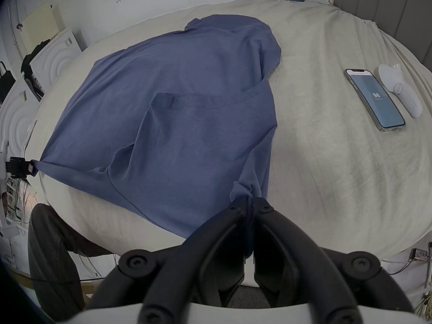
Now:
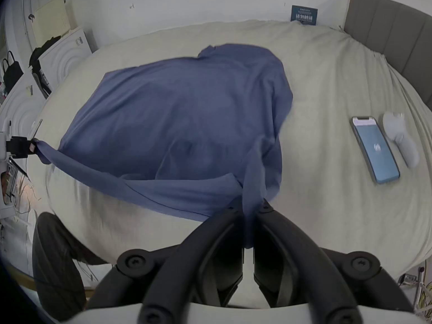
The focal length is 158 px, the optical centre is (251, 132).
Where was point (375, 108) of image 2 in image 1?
[369, 62]
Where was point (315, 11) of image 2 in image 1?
out of view
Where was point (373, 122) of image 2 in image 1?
[368, 74]
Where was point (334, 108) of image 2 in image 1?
[325, 60]
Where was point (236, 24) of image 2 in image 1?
[223, 4]
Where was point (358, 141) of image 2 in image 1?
[355, 88]
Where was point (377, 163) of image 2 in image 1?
[378, 109]
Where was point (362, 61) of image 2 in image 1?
[352, 26]
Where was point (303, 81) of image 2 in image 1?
[291, 40]
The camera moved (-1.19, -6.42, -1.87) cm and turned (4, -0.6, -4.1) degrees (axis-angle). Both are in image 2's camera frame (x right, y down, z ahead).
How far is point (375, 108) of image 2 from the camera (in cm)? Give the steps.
In image 1: (369, 62)
Lens distortion: too large to triangulate
Depth by eye: about 30.8 cm
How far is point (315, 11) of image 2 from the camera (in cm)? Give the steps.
In image 1: out of view, so can't triangulate
Depth by eye: about 80.2 cm
